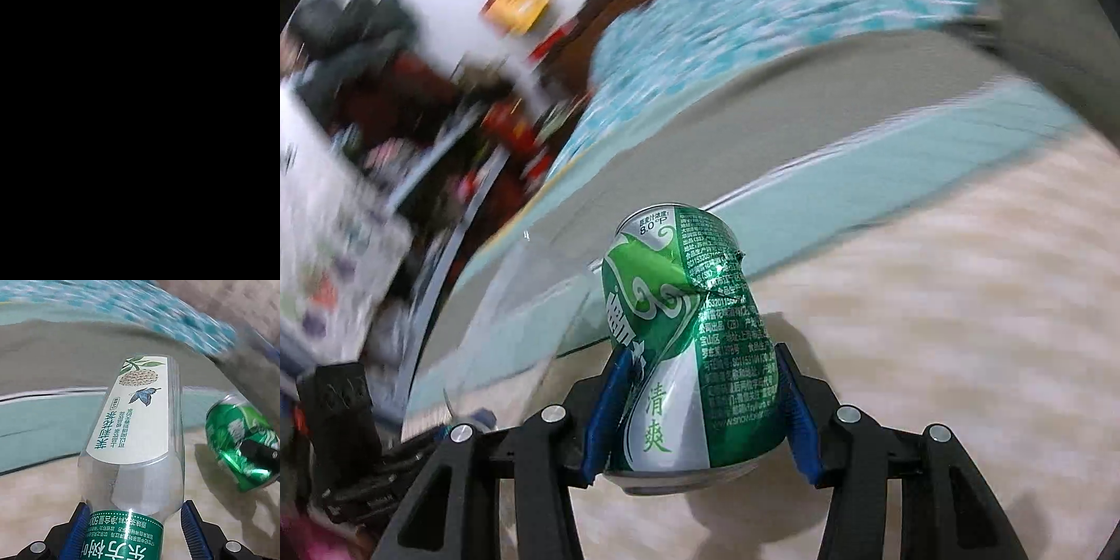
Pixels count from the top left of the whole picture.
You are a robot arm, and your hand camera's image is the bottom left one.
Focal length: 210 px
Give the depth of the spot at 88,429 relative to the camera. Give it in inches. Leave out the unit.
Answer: 8.1
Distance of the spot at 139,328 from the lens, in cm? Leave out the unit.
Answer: 48.7
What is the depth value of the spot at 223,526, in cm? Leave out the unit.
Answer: 19.5
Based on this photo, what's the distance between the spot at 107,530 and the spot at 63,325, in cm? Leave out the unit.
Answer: 40.0
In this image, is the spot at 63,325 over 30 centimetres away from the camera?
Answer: Yes.
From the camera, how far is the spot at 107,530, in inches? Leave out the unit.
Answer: 3.4
